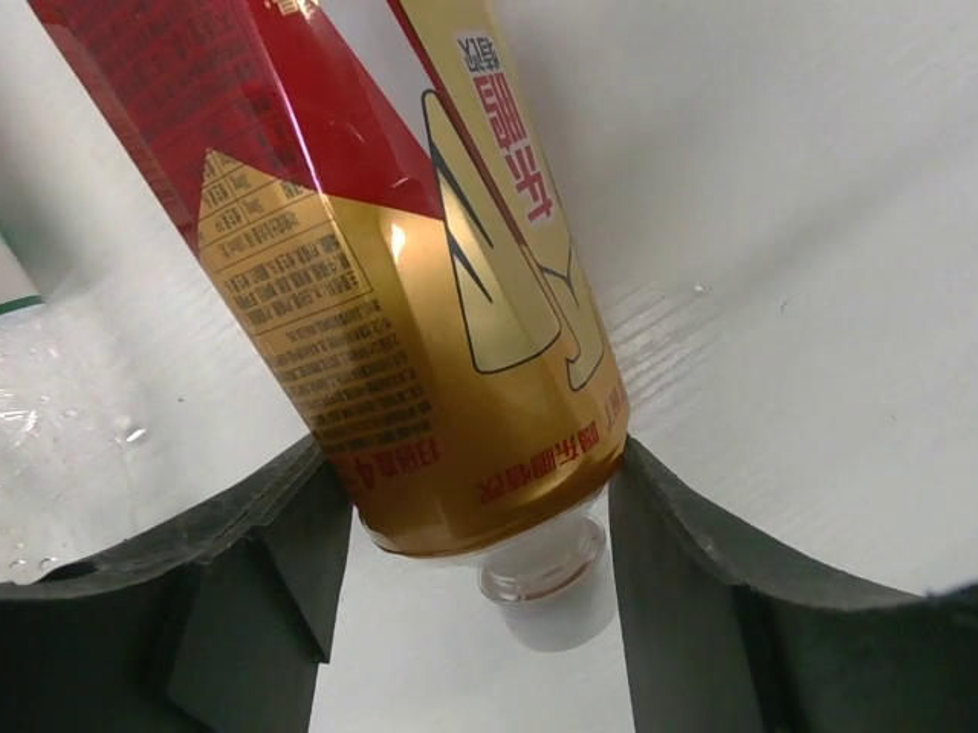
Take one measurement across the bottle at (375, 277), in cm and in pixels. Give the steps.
True span ≈ 5.8 cm
Endpoints: (260, 351), (546, 169)
Span in the image = √((546 − 260)² + (351 − 169)²) = 339 px
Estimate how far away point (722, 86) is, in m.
0.16
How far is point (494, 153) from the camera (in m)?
0.10
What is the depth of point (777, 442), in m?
0.19
